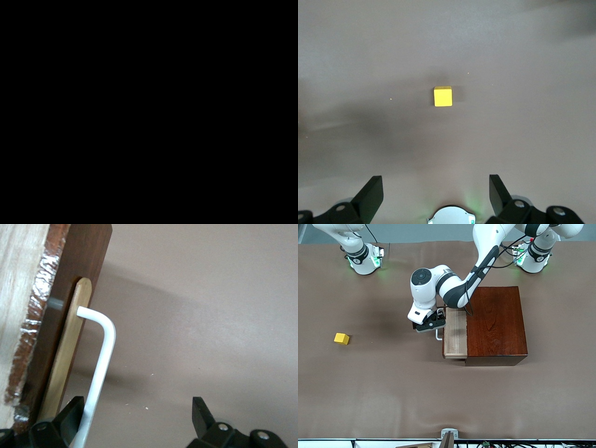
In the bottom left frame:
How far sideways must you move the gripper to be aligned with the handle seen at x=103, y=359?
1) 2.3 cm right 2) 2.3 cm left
2
